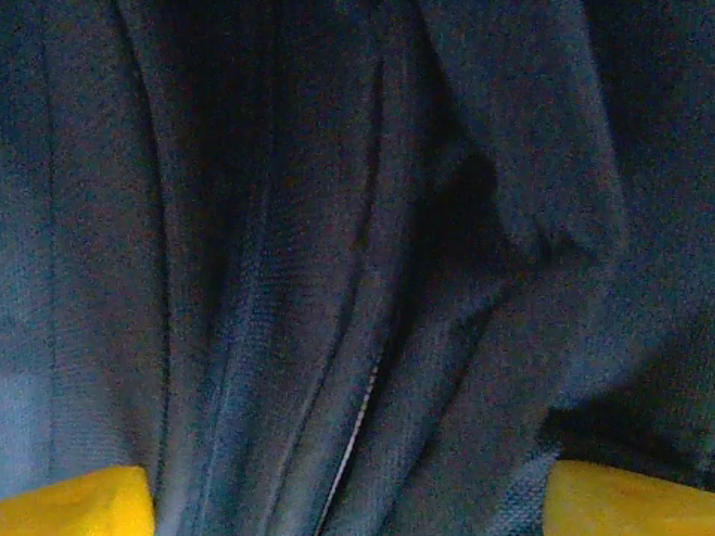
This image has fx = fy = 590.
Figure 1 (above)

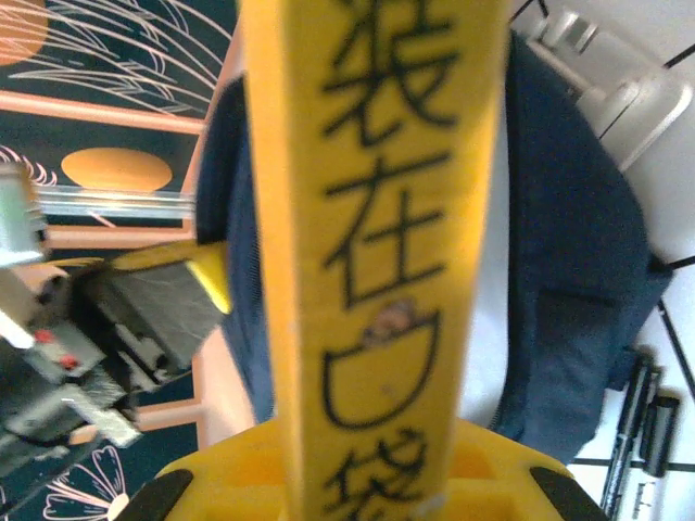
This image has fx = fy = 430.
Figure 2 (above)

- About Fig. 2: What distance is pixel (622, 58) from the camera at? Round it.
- 24 centimetres
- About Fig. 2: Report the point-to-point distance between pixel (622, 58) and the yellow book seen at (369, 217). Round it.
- 27 centimetres
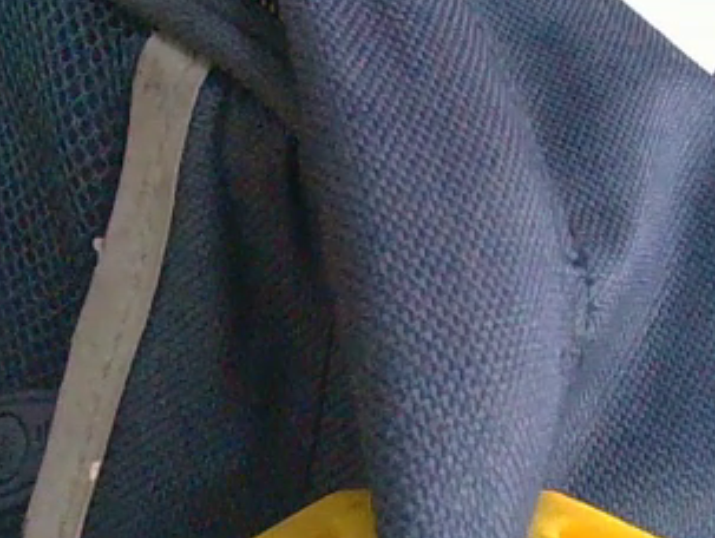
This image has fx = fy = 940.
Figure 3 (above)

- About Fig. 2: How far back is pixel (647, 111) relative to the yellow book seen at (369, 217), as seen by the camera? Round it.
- 18 centimetres
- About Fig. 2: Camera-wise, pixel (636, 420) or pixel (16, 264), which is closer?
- pixel (16, 264)
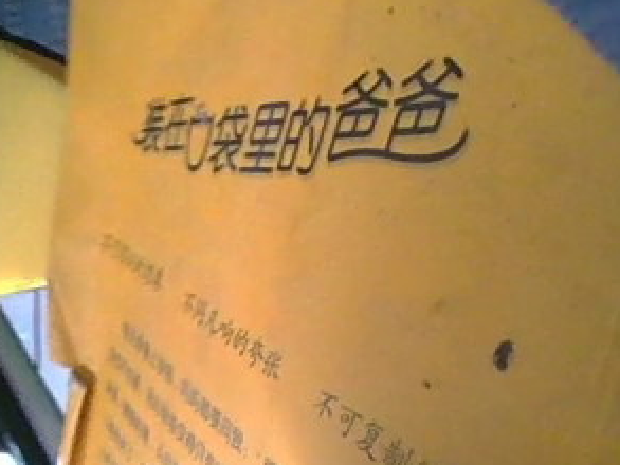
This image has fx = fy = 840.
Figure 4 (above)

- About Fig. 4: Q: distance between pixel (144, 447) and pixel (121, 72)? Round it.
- 7 centimetres
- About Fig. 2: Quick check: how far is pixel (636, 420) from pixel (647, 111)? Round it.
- 17 centimetres
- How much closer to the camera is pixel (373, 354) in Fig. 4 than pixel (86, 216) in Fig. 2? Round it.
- 73 centimetres
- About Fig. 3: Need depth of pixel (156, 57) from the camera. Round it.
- 12 centimetres
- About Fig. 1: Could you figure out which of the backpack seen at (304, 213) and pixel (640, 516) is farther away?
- the backpack seen at (304, 213)
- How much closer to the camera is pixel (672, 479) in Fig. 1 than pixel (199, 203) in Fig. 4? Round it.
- 4 centimetres
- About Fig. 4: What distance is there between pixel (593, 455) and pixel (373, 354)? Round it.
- 3 centimetres
